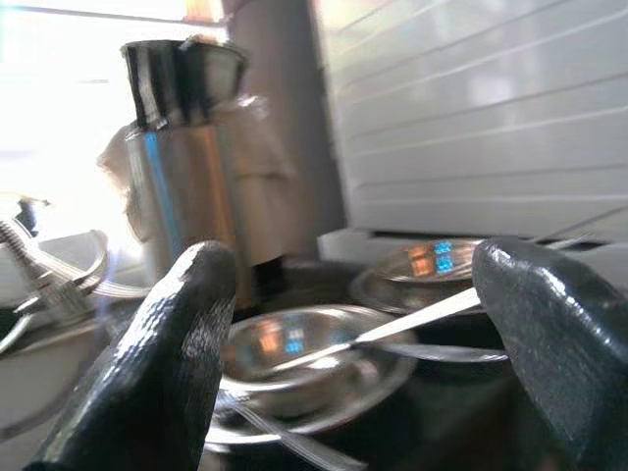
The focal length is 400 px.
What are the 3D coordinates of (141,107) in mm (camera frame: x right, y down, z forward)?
(-217, -153, 496)

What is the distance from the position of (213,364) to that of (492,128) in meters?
0.50

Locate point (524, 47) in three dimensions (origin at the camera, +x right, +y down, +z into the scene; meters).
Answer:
(0.241, -0.206, 0.444)

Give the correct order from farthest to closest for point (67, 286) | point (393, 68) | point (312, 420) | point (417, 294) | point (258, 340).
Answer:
1. point (393, 68)
2. point (67, 286)
3. point (417, 294)
4. point (258, 340)
5. point (312, 420)

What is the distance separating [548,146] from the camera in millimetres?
443

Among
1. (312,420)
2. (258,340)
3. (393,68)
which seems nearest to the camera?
(312,420)

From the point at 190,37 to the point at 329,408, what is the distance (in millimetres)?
460

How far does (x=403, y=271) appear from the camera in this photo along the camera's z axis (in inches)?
17.47

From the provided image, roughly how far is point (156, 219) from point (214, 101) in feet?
0.71

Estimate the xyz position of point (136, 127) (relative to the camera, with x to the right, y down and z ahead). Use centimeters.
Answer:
(-22.3, -12.8, 49.4)

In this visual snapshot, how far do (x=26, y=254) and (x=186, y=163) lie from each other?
0.21m

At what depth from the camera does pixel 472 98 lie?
19.76 inches

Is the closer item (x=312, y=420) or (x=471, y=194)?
(x=312, y=420)

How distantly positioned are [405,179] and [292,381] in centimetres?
42.7

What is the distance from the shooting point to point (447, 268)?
1.416 feet

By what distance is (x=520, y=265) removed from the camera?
80mm

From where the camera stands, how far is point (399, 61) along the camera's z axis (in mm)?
576

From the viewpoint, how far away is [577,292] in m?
0.07

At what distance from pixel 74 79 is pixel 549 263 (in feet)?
2.52

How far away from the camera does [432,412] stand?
0.25m

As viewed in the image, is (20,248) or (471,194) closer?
(20,248)

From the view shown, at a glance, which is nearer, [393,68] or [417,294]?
[417,294]

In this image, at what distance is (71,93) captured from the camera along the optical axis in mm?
642
